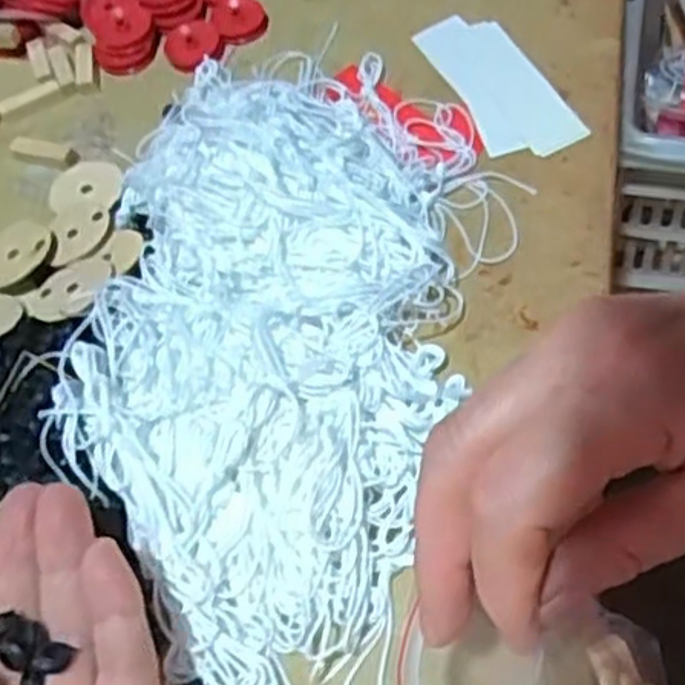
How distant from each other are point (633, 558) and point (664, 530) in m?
0.010

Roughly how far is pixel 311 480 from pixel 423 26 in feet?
0.848

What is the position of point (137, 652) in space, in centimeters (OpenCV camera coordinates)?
(-5.8, 9.0, 28.6)

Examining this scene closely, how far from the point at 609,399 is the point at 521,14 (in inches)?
12.06

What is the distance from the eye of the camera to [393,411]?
1.110ft

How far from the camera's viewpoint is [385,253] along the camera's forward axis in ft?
1.213

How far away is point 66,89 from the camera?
47.8 centimetres

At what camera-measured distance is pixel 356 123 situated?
1.338 feet

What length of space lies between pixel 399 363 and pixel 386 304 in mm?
25

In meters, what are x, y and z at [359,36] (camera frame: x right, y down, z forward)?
(0.010, -0.158, 0.473)

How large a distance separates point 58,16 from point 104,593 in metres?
0.321

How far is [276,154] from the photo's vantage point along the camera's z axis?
374 millimetres

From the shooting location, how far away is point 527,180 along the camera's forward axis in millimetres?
398

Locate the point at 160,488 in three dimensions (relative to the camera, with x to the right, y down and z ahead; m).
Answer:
(-0.059, 0.049, 0.326)

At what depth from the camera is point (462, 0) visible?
1.512ft

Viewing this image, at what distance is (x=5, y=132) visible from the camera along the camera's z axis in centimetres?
47.3

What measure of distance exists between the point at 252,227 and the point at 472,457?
0.599ft

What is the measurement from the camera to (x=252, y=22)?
48.1cm
